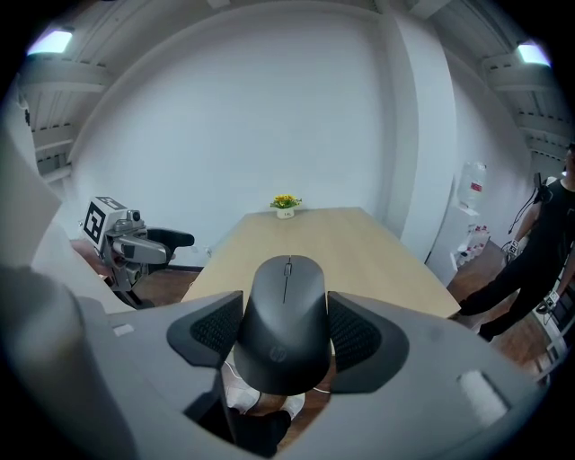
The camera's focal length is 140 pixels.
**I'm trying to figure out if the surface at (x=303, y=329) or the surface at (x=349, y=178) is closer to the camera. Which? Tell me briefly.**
The surface at (x=303, y=329), it seems.

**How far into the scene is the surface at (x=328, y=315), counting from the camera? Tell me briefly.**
8.5 cm.

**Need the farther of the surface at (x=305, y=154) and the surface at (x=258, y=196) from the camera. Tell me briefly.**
I'd go with the surface at (x=258, y=196).

